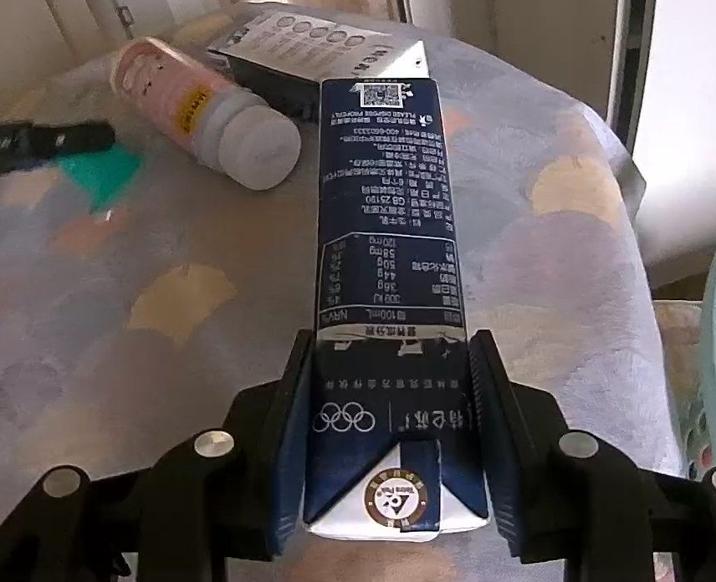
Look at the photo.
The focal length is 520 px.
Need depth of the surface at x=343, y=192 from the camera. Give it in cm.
13 centimetres
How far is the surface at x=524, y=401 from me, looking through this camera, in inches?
4 inches
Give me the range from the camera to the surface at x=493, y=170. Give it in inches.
9 inches
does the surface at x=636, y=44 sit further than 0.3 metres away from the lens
Yes
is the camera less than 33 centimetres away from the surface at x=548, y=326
Yes
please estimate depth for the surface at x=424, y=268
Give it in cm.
12 centimetres
